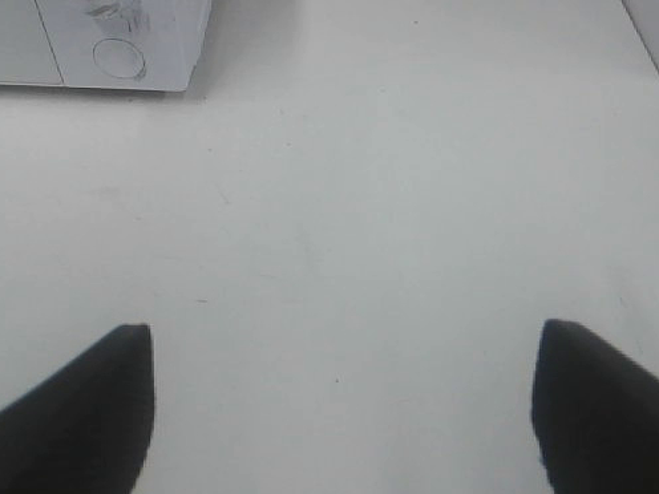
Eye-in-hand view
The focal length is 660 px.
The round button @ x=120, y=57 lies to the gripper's left.
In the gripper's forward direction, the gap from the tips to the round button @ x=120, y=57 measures 0.394 m.
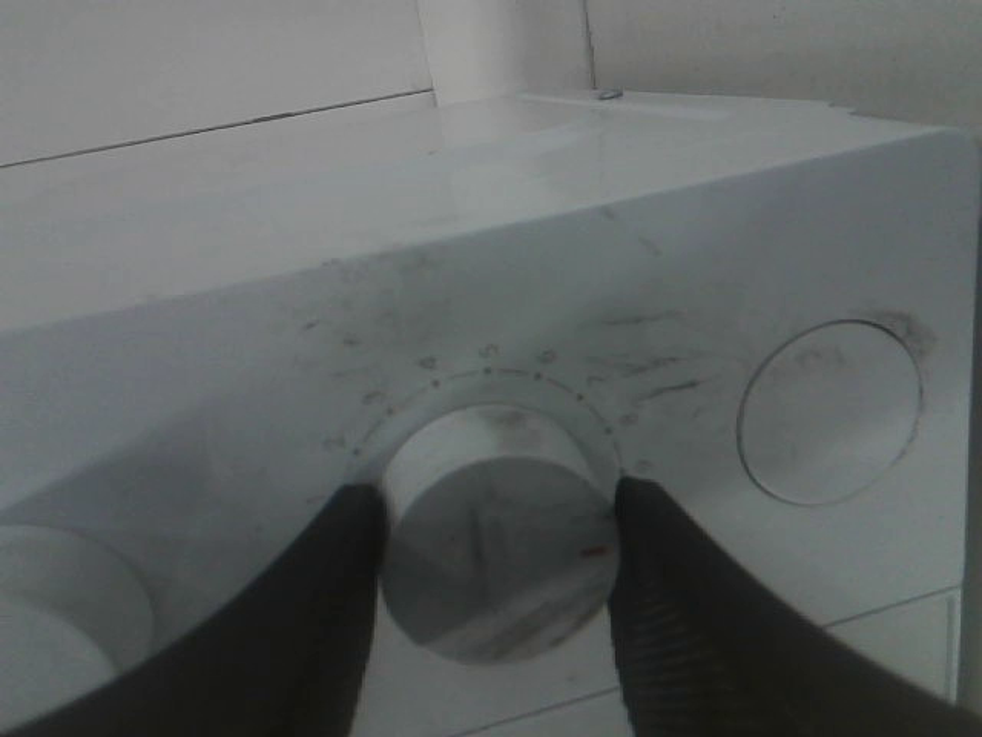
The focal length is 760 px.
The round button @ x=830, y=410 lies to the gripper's right.
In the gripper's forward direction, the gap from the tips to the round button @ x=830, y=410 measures 0.021 m.
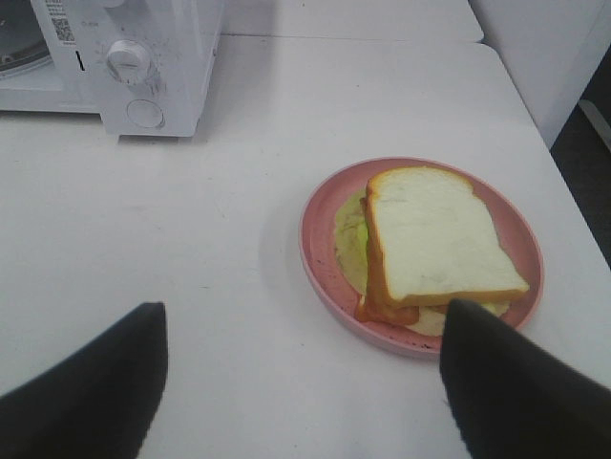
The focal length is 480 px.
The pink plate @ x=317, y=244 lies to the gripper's right.
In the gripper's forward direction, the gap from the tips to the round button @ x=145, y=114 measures 0.396 m.
